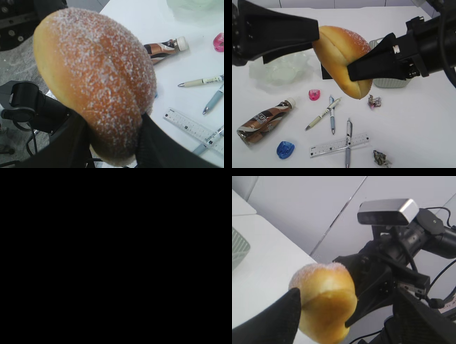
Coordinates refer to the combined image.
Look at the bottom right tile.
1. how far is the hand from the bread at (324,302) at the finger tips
About 0.017 meters
